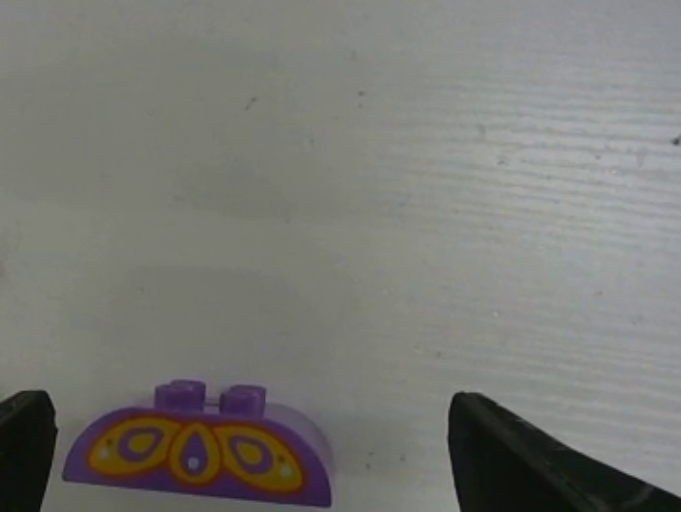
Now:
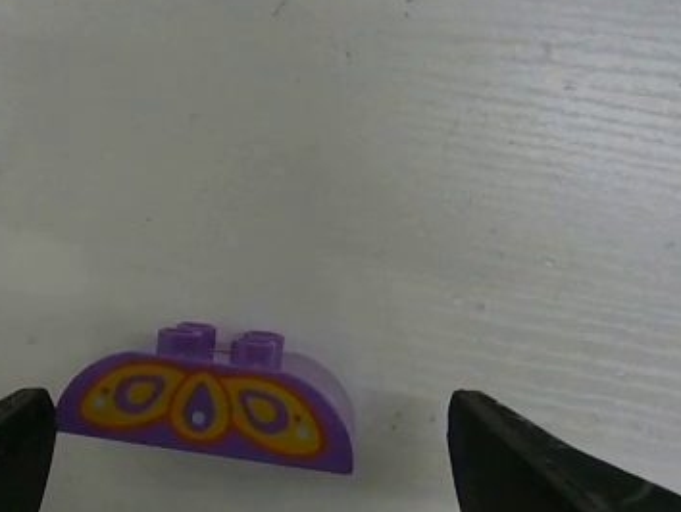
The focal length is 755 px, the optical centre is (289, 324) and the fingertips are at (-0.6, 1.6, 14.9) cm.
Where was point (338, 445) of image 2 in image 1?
[318, 481]
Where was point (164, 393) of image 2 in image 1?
[162, 442]
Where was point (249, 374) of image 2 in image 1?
[237, 422]
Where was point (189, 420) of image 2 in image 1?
[185, 465]
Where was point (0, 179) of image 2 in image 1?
[8, 259]
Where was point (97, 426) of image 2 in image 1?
[102, 474]
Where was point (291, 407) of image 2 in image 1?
[275, 449]
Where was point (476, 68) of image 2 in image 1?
[422, 148]
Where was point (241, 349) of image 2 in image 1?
[228, 400]
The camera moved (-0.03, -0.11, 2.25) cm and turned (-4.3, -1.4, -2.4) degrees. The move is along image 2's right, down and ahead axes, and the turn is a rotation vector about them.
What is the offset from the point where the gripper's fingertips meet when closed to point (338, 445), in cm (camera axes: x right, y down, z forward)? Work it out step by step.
Same point in image 1: (318, 481)
Lens distortion: small
Without the rotation = (318, 481) rotated by (4.3, 1.4, 2.4) degrees = (331, 424)
Parallax in y = 424 - 445 = -21 px
Pixels from centre = 424 - 324 = 100 px
Depth = (focal length * move down - pixels from centre * move ahead) / parallax = (755 * (-0.11) - 100 * 2.25) / (-21) = (-83.05 - 225) / (-21) = -308.05 / (-21) = 14.7 cm
Right of the camera = (x - centre x) * depth / focal length = (338 - 289) * 14.7 / 755 = 1.0 cm
Down from the camera = (y - centre y) * depth / focal length = (445 - 324) * 14.7 / 755 = 2.4 cm
From the fingertips = (right, down, depth) - fingertips = (1.0, 2.4, 14.7) - (-0.6, 1.6, 14.9) = (1.6, 0.8, -0.2) cm
If I closed now, would that point be between the fingertips? yes
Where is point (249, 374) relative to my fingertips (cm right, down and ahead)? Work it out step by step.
Same point in image 1: (237, 422)
Lens distortion: small
Without the rotation = (237, 422) rotated by (4.3, 1.4, 2.4) degrees = (253, 363)
Parallax in y = 363 - 374 = -11 px
Pixels from centre = 363 - 324 = 39 px
Depth = (focal length * move down - pixels from centre * move ahead) / parallax = (755 * (-0.11) - 39 * 2.25) / (-11) = (-83.05 - 87.75) / (-11) = -170.8 / (-11) = 15.5 cm
Right of the camera = (x - centre x) * depth / focal length = (249 - 289) * 15.5 / 755 = -0.8 cm
Down from the camera = (y - centre y) * depth / focal length = (374 - 324) * 15.5 / 755 = 1.0 cm
From the fingertips = (right, down, depth) - fingertips = (-0.8, 1.0, 15.5) - (-0.6, 1.6, 14.9) = (-0.2, -0.6, 0.6) cm
If I closed now, would that point be between the fingertips? maybe
